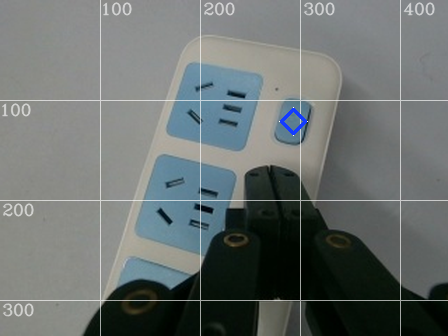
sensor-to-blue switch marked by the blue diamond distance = 0.118m
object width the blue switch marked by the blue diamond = 0.012m
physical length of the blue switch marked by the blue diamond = 0.018m
